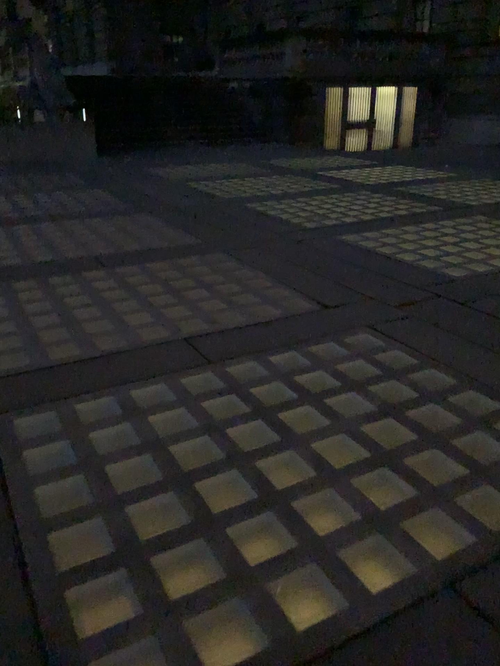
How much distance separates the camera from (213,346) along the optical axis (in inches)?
129

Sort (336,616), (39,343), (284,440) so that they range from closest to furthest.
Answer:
(336,616), (284,440), (39,343)

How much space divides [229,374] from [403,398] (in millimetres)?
900

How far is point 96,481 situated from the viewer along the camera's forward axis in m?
2.12

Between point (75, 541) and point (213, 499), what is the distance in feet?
1.62

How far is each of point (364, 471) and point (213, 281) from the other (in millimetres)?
2451

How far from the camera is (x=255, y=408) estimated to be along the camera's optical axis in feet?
8.70

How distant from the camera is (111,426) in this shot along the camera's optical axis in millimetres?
2484

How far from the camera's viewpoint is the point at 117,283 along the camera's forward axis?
14.1 ft

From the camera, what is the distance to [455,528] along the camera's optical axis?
1.91 meters

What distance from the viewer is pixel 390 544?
6.06 ft

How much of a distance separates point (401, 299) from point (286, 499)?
2309 millimetres

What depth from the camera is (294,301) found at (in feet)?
12.9

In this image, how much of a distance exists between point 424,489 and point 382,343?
4.31 feet

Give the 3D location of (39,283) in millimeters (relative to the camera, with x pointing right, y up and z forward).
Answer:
(-1611, 324, 4258)

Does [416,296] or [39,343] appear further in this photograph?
[416,296]

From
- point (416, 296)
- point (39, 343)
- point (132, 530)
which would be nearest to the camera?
point (132, 530)

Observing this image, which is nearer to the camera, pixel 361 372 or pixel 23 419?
pixel 23 419

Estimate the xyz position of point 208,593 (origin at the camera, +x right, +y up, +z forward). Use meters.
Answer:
(-0.12, -0.80, 1.66)

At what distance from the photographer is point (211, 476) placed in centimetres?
217

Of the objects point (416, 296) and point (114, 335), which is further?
point (416, 296)

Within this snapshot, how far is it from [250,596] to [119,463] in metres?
0.83

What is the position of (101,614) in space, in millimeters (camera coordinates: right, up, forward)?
(-421, -825, 1586)
